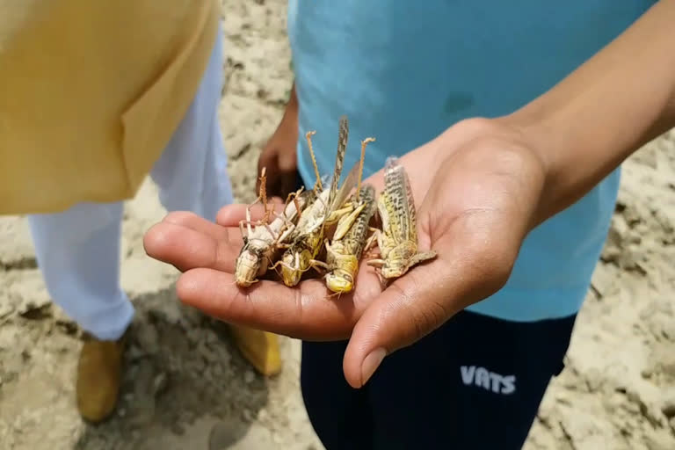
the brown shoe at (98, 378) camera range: 156 cm
